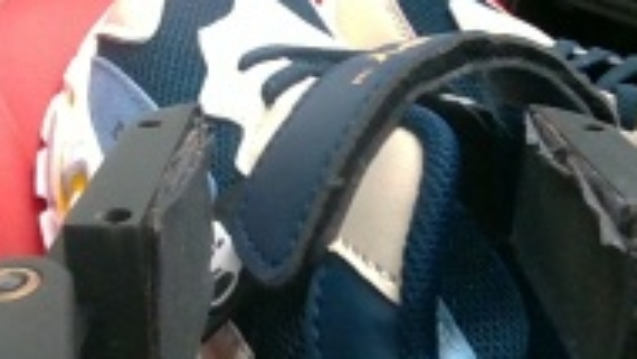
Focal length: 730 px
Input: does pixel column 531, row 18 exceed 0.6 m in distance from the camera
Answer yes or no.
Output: Yes
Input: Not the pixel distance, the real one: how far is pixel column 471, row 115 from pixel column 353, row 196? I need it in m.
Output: 0.02 m
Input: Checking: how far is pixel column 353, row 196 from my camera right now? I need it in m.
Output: 0.11 m
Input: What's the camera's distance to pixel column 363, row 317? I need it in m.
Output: 0.10 m
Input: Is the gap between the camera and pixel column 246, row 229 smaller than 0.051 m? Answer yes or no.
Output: No
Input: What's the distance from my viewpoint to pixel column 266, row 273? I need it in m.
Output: 0.10 m
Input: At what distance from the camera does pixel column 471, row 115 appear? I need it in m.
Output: 0.11 m
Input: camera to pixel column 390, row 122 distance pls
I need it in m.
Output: 0.11 m
